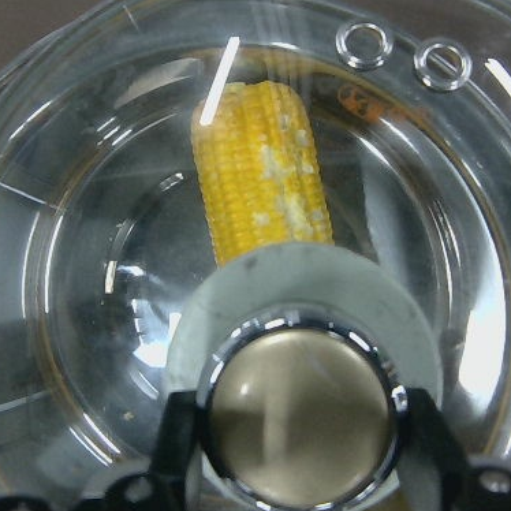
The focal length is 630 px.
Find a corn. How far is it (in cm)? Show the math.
Location: (254, 155)
Edges: (200, 180), (315, 155)
Size in pixels = √((315 − 200)² + (180 − 155)²) = 118 px
Actual size ≈ 4.9 cm
Depth = focal length × actual size / size in pixels = 630 × 4.9 / 118 = 26.2 cm
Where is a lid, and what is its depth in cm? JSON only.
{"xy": [319, 174], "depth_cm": 26.2}
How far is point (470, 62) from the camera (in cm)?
20.3
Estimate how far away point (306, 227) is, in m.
0.256
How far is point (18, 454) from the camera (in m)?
0.221
